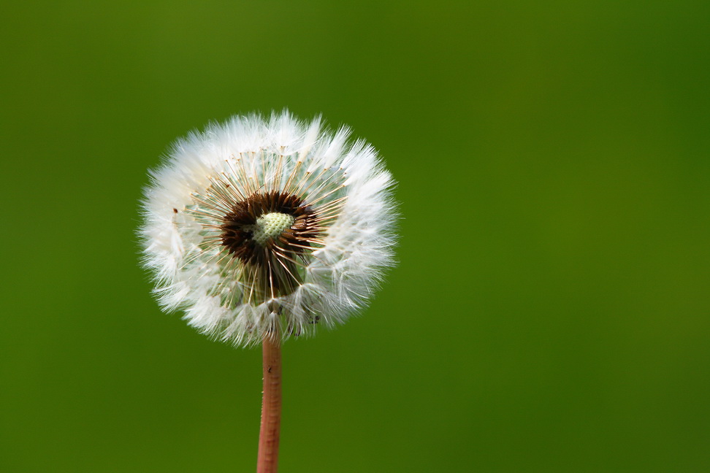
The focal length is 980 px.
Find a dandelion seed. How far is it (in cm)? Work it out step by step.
Position in the image: (267, 228)
Edges: (144, 247), (392, 206)
Apparent span = √((392 − 144)² + (247 − 206)²) = 251 px
Actual span ≈ 4.5 cm
Depth = focal length × actual span / apparent span = 980 × 4.5 / 251 = 17.6 cm
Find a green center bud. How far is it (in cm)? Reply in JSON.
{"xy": [270, 226], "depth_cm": 16.7}
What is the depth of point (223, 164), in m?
0.18
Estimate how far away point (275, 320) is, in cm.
16.3
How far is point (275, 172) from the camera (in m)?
0.18
